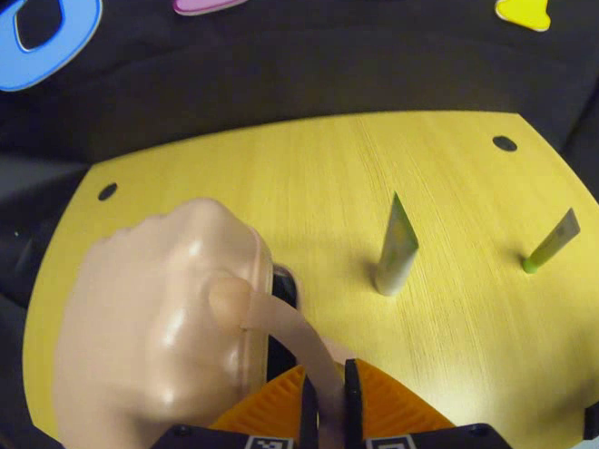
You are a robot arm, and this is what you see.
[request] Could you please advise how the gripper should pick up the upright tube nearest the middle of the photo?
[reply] Please close the fingers gently around its sides so that it isn't squashed or knocked over.
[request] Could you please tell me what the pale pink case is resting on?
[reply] The yellow wooden table
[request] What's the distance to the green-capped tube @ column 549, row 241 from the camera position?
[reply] 255 millimetres
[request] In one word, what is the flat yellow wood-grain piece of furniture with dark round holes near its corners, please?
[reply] Table
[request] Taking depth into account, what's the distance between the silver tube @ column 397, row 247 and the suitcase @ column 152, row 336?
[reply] 217 millimetres
